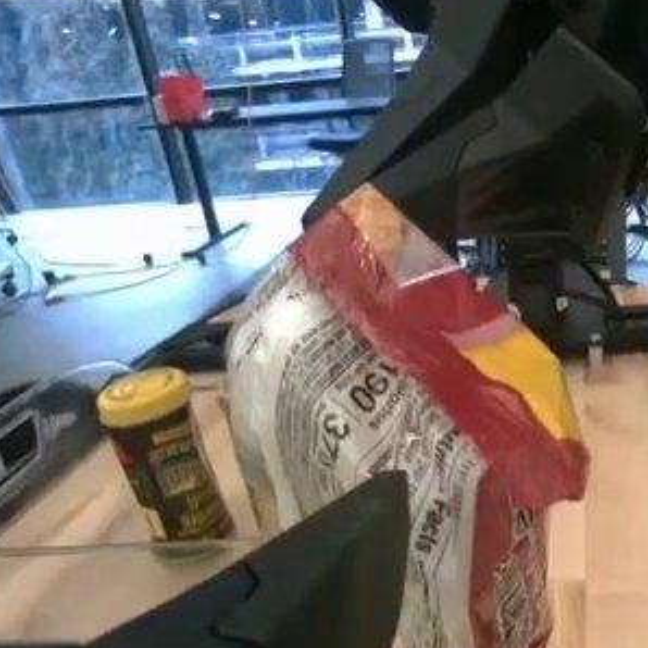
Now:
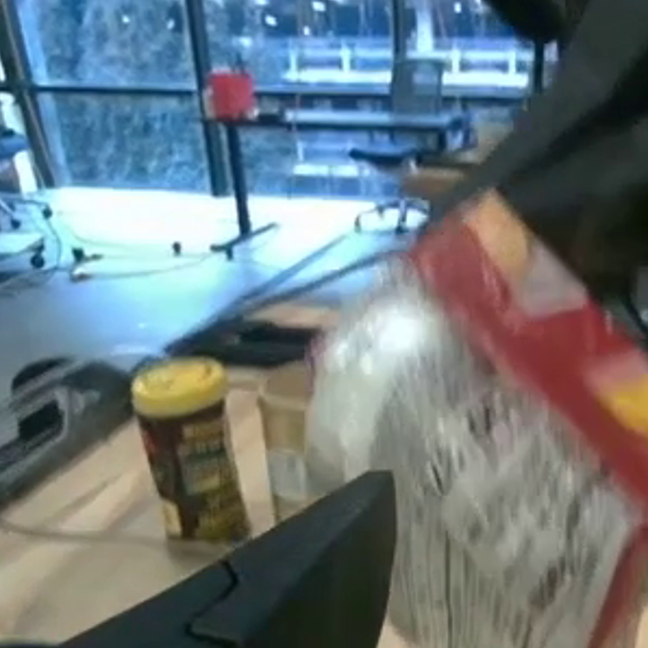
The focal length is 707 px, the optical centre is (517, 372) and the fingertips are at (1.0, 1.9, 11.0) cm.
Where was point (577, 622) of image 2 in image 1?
[456, 555]
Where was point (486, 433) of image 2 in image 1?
[369, 401]
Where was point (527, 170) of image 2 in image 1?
[397, 155]
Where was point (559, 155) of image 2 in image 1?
[430, 136]
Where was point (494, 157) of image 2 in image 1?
[370, 146]
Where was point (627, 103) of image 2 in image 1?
[490, 77]
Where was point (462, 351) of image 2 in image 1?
[341, 330]
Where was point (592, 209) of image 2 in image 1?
[464, 186]
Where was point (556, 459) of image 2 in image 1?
[425, 416]
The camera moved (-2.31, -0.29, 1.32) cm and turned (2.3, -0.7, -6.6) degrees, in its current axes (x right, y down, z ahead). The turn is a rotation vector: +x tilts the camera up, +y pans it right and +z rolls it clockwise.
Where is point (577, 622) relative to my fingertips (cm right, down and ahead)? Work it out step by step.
In image 1: (456, 555)
Lens distortion: small
Without the rotation = (456, 555) rotated by (-2.3, 0.7, 6.6) degrees = (442, 577)
Shift in x = 442 - 577 = -135 px
Pixels from centre = 442 - 517 = -75 px
Depth = (focal length * move right - pixels from centre * move ahead) / shift = (707 * (-2.31) - (-75) * 1.32) / (-135) = (-1633.17 - (-99)) / (-135) = -1534.17 / (-135) = 11.4 cm
Right of the camera = (x - centre x) * depth / focal length = (577 - 517) * 11.4 / 707 = 1.0 cm
Down from the camera = (y - centre y) * depth / focal length = (622 - 372) * 11.4 / 707 = 4.0 cm
Offset = (right, down, depth) - fingertips = (1.0, 4.0, 11.4) - (1.0, 1.9, 11.0) = (0.0, 2.1, 0.4) cm
Between the fingers? no
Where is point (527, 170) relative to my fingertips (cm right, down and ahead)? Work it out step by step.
In image 1: (397, 155)
Lens distortion: small
Without the rotation = (397, 155) rotated by (-2.3, 0.7, 6.6) degrees = (431, 174)
Shift in x = 431 - 527 = -96 px
Pixels from centre = 431 - 517 = -86 px
Depth = (focal length * move right - pixels from centre * move ahead) / shift = (707 * (-2.31) - (-86) * 1.32) / (-96) = (-1633.17 - (-113.52)) / (-96) = -1519.65 / (-96) = 15.8 cm
Right of the camera = (x - centre x) * depth / focal length = (527 - 517) * 15.8 / 707 = 0.2 cm
Down from the camera = (y - centre y) * depth / focal length = (170 - 372) * 15.8 / 707 = -4.5 cm
Offset = (right, down, depth) - fingertips = (0.2, -4.5, 15.8) - (1.0, 1.9, 11.0) = (-0.8, -6.4, 4.8) cm
Between the fingers? no
